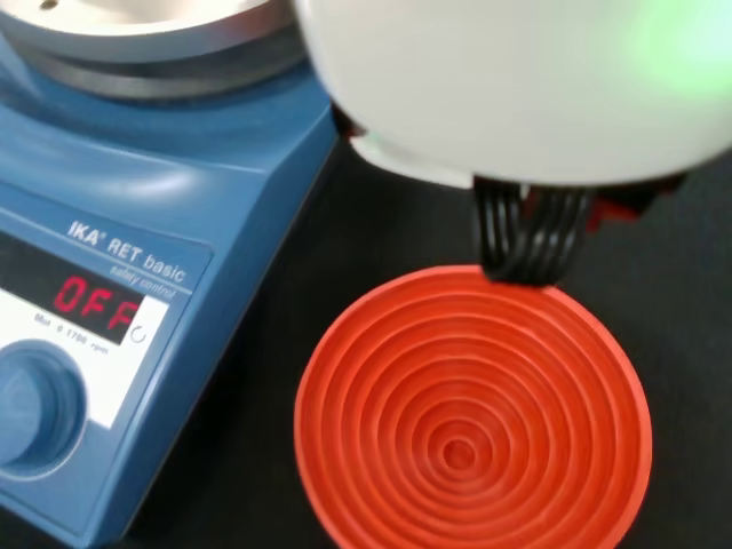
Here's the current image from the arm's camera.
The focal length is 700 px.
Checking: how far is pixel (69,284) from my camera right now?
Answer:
22.1 centimetres
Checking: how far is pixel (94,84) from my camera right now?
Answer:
23.8 centimetres
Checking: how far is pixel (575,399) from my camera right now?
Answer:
20.8 centimetres
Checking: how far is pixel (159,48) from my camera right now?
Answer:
21.6 centimetres
